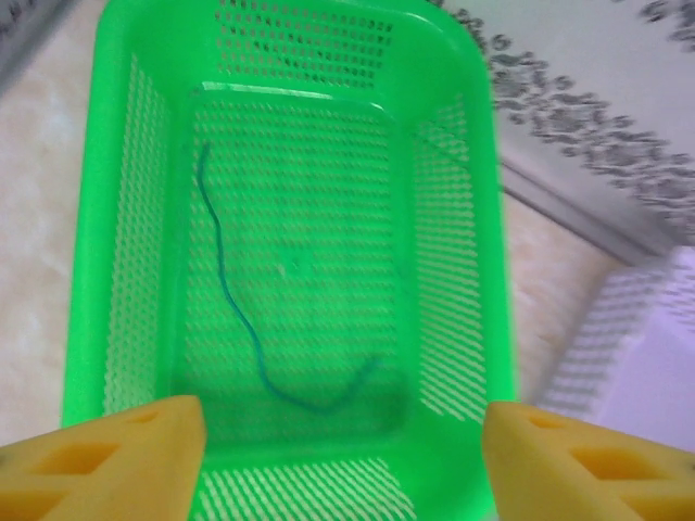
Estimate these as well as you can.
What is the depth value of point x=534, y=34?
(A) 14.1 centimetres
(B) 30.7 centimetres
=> B
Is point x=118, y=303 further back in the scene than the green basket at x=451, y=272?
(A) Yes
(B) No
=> B
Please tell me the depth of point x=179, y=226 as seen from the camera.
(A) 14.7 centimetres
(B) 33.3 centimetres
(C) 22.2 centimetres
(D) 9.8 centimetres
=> B
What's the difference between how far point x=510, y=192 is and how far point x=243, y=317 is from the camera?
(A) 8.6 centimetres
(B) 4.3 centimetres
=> A
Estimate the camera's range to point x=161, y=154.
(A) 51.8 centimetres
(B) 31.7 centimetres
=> B
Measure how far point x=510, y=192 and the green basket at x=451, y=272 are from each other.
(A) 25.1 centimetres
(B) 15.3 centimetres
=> B
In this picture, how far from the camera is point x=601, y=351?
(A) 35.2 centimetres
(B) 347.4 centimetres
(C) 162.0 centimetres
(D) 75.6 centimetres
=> A
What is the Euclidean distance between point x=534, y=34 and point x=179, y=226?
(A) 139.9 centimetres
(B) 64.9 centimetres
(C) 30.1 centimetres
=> C
